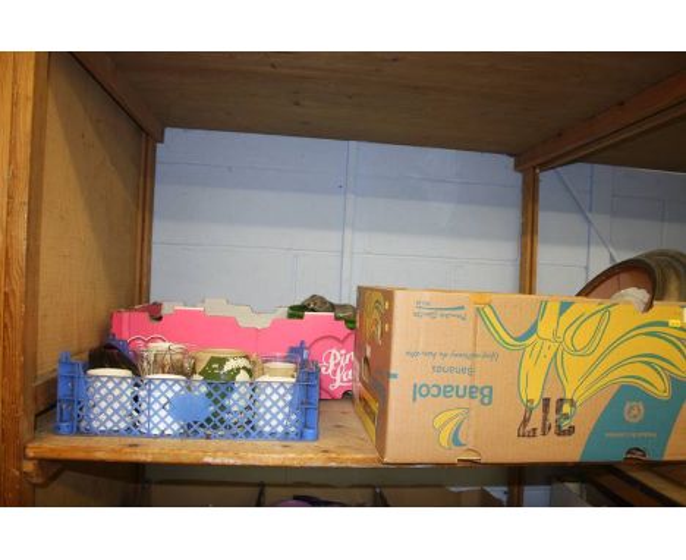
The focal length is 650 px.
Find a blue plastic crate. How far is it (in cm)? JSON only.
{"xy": [186, 406], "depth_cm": 98.3}
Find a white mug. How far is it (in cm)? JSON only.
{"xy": [160, 403], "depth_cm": 98.2}
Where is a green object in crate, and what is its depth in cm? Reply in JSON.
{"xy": [227, 368], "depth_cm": 103.8}
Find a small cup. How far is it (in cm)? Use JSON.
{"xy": [109, 400], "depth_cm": 97.5}
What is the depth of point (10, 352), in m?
0.888
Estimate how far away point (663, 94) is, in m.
1.131
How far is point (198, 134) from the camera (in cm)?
153.9
